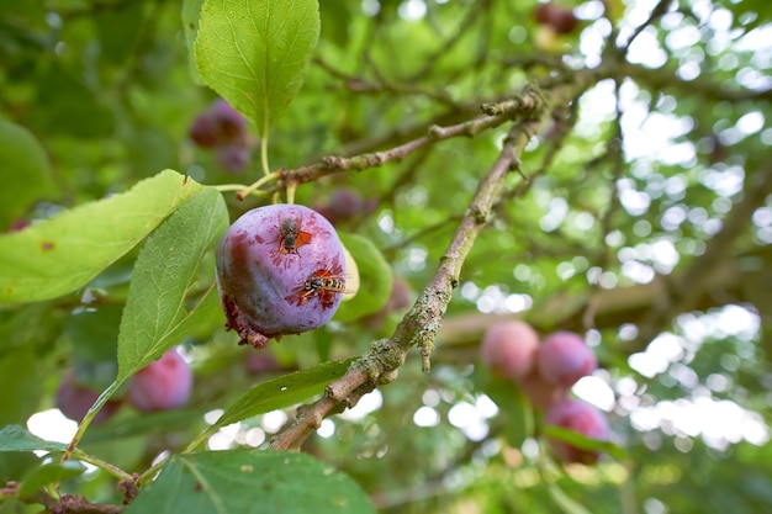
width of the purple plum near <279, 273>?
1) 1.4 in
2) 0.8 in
1

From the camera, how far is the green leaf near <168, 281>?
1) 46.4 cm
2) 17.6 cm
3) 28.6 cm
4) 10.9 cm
3

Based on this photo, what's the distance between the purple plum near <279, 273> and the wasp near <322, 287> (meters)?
0.013 m

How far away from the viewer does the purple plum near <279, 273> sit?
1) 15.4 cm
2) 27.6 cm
2

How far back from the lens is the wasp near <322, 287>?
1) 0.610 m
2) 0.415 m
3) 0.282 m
3

